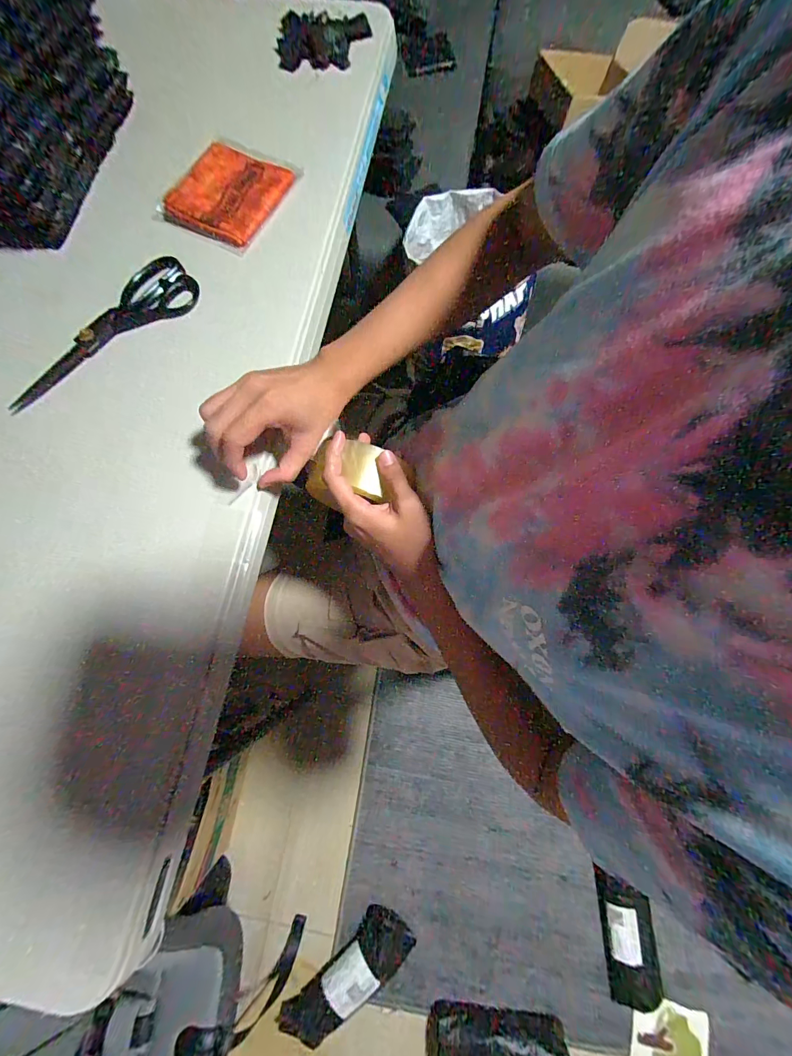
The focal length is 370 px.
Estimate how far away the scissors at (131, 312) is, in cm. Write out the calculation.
Edges: (11, 405), (200, 294)
Real size across the view ≈ 24.7 cm
Apparent size = √((200 - 11)² + (405 - 294)²) = 219 px
Distance = focal length · real size / apparent size = 370 · 24.7 / 219 = 41.7 cm
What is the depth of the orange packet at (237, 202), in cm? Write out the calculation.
Edges: (161, 212), (297, 174)
Real size across the view ≈ 17.4 cm
Apparent size = √((297 - 161)² + (212 - 174)²) = 141 px
Distance = focal length · real size / apparent size = 370 · 17.4 / 141 = 45.7 cm
